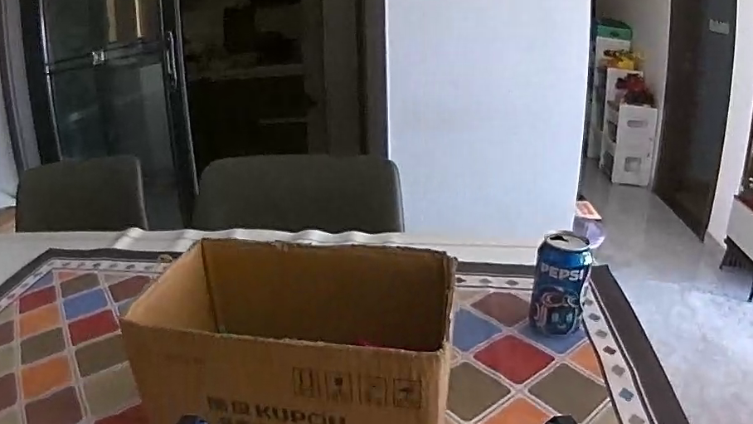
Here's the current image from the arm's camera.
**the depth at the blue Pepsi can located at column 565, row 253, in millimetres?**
around 514 millimetres

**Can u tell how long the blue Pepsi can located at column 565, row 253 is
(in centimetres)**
around 11.8 centimetres

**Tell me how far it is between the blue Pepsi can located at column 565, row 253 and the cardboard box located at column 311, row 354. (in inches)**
around 12.8 inches

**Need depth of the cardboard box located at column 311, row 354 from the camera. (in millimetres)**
around 307 millimetres

